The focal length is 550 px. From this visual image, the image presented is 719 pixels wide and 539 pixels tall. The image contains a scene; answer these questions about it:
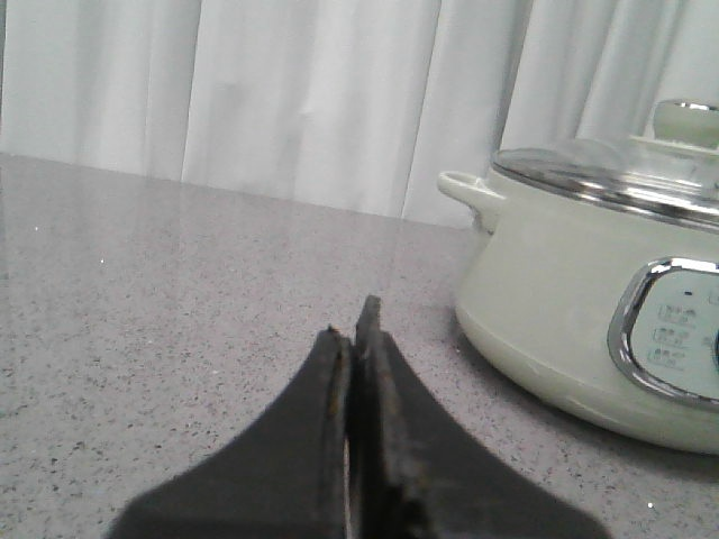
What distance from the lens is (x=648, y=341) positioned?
280mm

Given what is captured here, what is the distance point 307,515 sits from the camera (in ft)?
0.185

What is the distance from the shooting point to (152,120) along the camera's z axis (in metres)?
0.744

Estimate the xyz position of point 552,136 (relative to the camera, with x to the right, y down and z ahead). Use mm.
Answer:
(263, -149, 761)

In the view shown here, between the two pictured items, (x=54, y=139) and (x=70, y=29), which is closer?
(x=70, y=29)

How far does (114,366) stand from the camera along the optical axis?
31.1 centimetres

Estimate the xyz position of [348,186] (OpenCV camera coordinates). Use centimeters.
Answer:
(-1.7, -8.2, 78.3)

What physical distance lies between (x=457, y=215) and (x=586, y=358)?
0.503 m

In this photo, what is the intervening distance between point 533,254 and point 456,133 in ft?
1.519

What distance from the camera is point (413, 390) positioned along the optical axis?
0.094m

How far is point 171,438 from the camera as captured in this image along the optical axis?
0.260 m

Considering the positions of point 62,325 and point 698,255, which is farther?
point 62,325

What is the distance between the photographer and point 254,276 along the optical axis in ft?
1.567

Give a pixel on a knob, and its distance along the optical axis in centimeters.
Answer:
(685, 122), 35.1 centimeters

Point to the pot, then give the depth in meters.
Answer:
(595, 304), 0.296 meters

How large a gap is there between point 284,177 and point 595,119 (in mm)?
433

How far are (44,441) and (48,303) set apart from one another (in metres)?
0.150

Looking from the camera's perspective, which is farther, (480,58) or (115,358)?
(480,58)

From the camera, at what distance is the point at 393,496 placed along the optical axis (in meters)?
0.066
